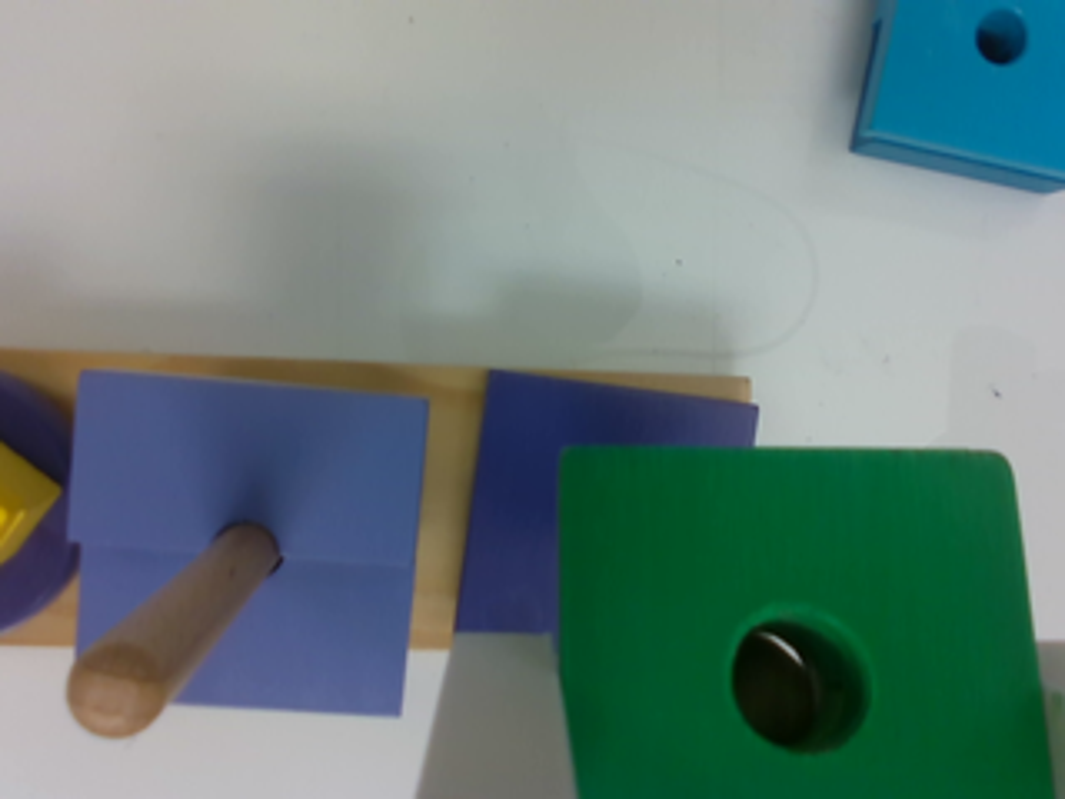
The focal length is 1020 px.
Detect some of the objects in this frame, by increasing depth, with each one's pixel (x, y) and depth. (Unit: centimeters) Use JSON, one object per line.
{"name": "blue square block", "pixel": [161, 464], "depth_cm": 23.0}
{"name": "yellow block", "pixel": [28, 494], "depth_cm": 26.1}
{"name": "purple round block", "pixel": [31, 424], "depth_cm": 27.6}
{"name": "blue square block", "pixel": [510, 574], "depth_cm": 29.0}
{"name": "wooden peg board", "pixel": [454, 394], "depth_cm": 30.4}
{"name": "blue square block", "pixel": [973, 88], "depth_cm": 30.7}

